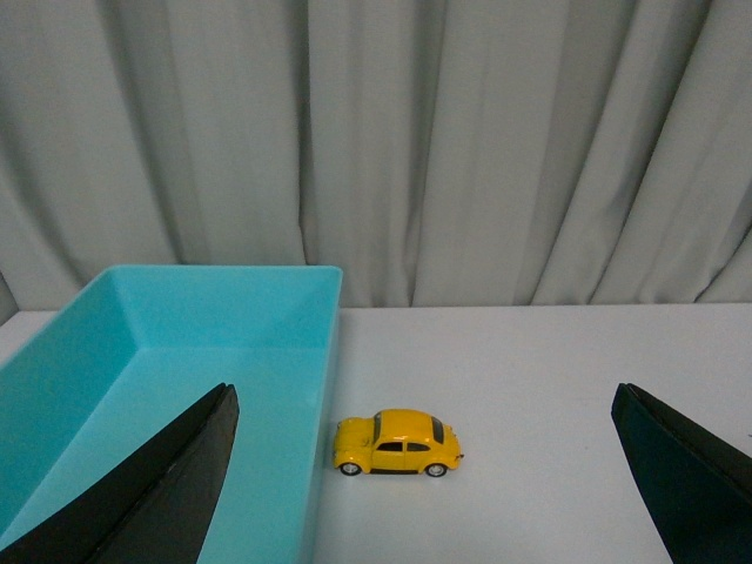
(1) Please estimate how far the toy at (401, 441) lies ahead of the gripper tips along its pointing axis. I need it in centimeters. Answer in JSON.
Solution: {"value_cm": 18.3}
